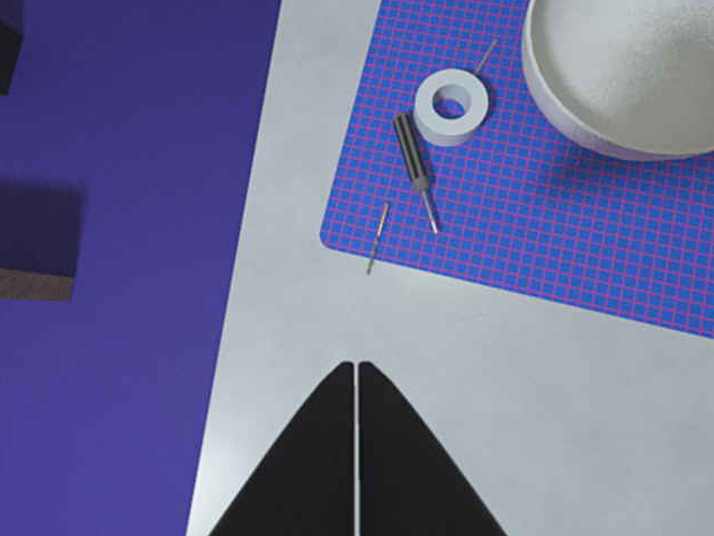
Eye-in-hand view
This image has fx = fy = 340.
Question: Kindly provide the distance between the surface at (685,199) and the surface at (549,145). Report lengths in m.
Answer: 0.114 meters

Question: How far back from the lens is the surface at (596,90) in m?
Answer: 0.288 meters

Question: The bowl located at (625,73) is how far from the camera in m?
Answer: 0.289 meters

